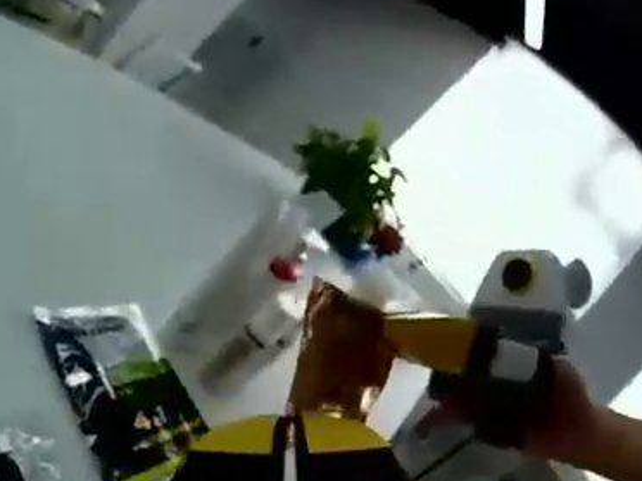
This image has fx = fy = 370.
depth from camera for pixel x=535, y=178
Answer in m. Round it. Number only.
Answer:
2.21
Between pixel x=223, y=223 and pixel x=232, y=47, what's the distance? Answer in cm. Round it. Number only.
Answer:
305
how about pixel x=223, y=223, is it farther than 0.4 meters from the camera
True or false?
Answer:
true
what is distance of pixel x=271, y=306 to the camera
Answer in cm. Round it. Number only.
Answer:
30
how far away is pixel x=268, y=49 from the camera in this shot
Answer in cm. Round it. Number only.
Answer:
294
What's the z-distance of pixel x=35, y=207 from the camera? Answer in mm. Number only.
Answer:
298
